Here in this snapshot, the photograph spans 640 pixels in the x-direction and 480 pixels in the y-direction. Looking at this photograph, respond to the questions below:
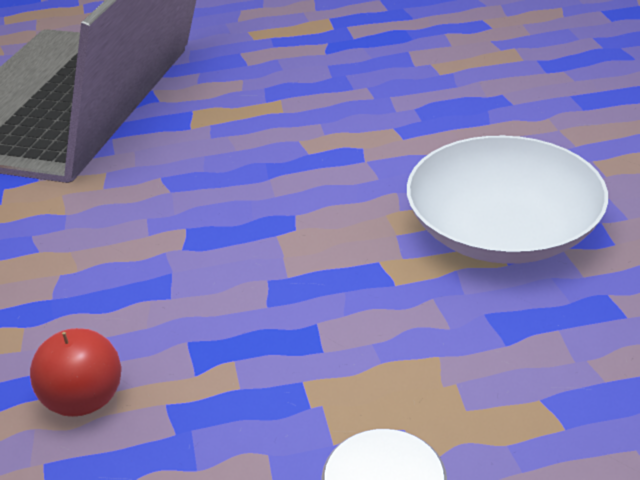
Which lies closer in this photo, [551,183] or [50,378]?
[50,378]

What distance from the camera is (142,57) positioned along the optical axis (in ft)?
3.320

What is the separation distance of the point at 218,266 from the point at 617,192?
38.6cm

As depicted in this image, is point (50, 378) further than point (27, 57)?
No

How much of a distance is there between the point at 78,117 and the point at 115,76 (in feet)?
0.257

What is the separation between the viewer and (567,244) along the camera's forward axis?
0.768 metres

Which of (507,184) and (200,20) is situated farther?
(200,20)

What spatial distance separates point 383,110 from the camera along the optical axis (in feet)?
3.385

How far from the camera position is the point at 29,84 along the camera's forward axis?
1.102m

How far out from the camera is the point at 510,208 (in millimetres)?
872

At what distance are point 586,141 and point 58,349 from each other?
574 mm

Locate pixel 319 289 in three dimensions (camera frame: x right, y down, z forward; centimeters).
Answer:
(0.0, 4.3, 80.5)

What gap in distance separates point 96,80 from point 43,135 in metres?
0.142

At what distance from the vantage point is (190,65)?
1141mm

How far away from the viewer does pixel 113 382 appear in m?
0.690

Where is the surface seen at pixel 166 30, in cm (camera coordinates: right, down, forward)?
(-17.5, -23.8, 105.8)

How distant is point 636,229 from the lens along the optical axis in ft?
2.769
